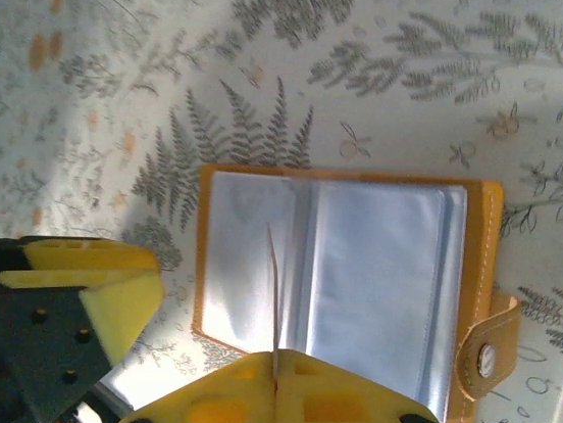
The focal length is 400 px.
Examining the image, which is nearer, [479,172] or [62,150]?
[479,172]

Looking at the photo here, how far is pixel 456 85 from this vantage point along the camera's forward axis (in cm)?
16.2

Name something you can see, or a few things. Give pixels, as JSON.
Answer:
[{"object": "thin white credit card", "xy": [274, 294]}]

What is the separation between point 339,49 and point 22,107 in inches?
14.59

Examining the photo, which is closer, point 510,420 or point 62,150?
point 510,420

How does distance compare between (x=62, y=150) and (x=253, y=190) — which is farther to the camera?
(x=62, y=150)

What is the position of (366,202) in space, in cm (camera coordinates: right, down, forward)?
(3.6, -0.4, 17.3)

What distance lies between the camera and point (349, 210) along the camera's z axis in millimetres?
178

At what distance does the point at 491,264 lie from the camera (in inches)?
5.74

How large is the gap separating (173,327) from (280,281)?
10.4 centimetres

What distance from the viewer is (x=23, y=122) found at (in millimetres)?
407

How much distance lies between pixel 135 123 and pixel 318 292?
0.628 feet

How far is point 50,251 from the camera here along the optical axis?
0.19 meters

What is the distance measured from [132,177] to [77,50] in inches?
5.65

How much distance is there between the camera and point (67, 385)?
151 millimetres

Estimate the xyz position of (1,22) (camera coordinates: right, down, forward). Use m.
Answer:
(-0.319, -0.214, 0.445)

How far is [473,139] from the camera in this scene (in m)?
0.16

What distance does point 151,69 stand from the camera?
0.917ft
